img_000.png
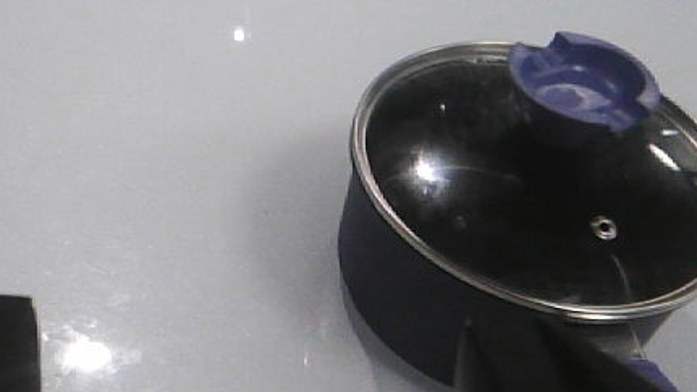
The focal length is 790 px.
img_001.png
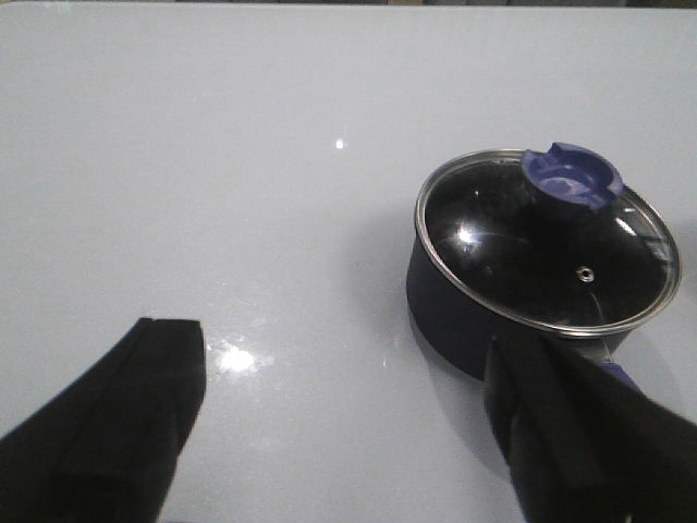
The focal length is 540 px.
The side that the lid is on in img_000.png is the right.
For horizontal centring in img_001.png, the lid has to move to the left.
